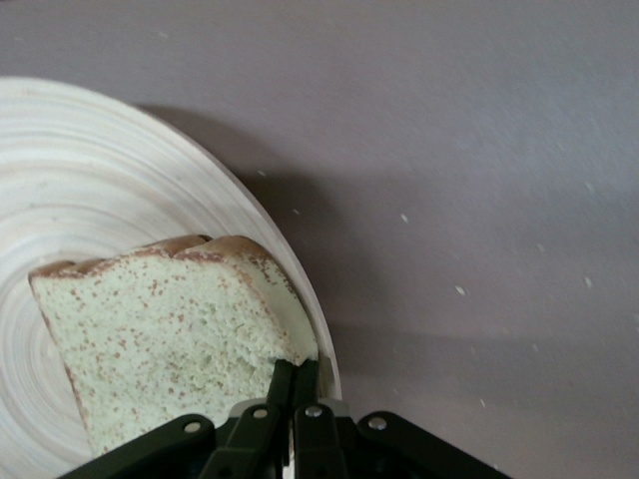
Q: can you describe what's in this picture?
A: a black gripper is at the corner of a pale, brown-speckled slice of what looks like bread on a round whitish plate with a swirled pattern, all on a plain greyish surface.
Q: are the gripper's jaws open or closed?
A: they look closed, or very nearly so.
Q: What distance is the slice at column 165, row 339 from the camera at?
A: 17.6 cm.
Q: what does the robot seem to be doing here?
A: it seems to be picking up the bread from the plate or putting it down there.
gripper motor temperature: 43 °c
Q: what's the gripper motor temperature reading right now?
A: 43 °c
